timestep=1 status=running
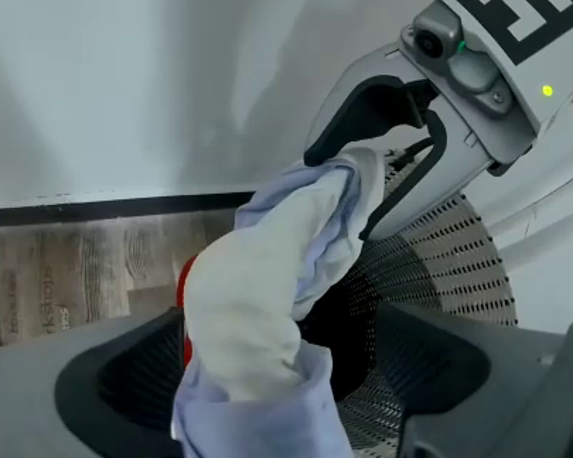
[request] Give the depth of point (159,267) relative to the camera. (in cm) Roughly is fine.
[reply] About 40 cm
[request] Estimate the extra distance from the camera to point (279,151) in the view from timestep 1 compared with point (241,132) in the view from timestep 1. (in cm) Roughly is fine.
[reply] About 7 cm
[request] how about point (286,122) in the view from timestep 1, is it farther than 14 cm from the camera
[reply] Yes
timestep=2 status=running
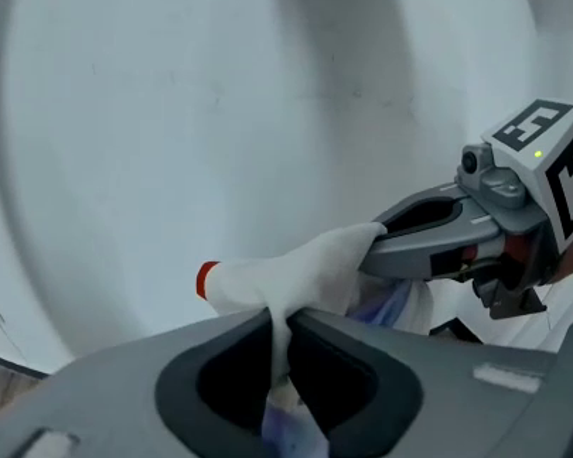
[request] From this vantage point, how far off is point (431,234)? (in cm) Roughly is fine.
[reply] About 13 cm
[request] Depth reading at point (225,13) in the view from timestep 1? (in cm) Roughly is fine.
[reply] About 16 cm
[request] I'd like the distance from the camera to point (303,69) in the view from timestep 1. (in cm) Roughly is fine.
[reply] About 25 cm
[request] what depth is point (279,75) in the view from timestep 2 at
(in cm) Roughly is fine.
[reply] About 24 cm
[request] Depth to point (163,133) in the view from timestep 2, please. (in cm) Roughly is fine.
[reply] About 24 cm
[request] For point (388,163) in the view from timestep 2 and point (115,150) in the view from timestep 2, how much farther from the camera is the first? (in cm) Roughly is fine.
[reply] About 13 cm
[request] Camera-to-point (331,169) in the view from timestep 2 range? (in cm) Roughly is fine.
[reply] About 34 cm
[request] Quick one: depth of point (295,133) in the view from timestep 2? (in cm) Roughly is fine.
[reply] About 29 cm
